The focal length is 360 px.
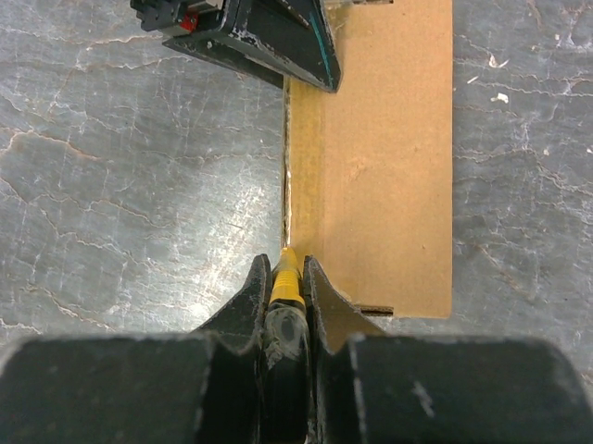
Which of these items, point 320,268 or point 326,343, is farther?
point 320,268

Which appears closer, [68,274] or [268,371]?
[268,371]

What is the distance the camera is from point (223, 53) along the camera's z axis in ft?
0.672

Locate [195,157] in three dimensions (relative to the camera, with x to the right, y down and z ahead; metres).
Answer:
(-0.075, -0.049, 0.272)

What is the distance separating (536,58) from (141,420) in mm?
299

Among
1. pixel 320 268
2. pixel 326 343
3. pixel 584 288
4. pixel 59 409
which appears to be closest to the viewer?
pixel 59 409

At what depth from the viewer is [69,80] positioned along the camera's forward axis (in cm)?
28.8

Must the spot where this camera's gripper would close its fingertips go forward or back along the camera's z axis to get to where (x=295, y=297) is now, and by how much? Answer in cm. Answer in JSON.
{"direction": "back", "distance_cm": 4.9}

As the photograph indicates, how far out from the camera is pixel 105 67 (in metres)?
0.284

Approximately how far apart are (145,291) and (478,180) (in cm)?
25.3

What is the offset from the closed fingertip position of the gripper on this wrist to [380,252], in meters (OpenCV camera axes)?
(0.050, -0.001, 0.054)

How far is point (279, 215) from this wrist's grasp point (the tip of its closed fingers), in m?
0.115

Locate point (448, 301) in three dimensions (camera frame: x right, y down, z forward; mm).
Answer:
(86, 44, 201)

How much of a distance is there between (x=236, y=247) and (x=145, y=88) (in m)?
0.143

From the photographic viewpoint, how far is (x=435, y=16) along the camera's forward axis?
19.8 centimetres

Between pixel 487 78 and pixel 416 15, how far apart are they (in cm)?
7.9

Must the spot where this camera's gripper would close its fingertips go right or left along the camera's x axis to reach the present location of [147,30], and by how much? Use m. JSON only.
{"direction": "left", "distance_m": 0.069}

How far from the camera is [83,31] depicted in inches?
11.31

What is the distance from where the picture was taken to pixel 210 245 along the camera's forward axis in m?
0.269

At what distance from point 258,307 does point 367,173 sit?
5.15 inches

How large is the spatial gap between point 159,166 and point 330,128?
14.2 cm

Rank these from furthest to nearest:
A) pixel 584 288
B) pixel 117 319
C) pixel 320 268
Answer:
pixel 117 319, pixel 584 288, pixel 320 268

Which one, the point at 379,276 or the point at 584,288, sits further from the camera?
the point at 584,288

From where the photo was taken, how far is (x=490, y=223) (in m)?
0.241

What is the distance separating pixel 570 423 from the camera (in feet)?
0.097

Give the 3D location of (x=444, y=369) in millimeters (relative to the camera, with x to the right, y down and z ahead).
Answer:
(13, 13, 32)

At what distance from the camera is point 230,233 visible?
26.6cm
